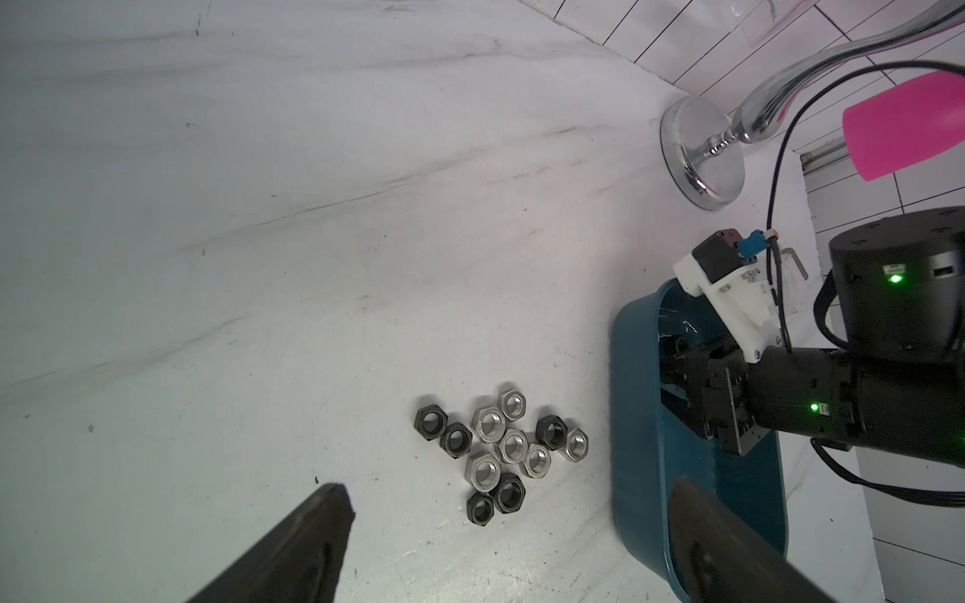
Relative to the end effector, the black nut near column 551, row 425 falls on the right.
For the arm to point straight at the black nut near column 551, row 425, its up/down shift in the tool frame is 0.13 m down.
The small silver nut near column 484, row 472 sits 0.18 m from the gripper's fingertips.
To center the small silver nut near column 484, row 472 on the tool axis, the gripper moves 0.01 m left and 0.14 m down.
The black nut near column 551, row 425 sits 0.29 m from the camera.
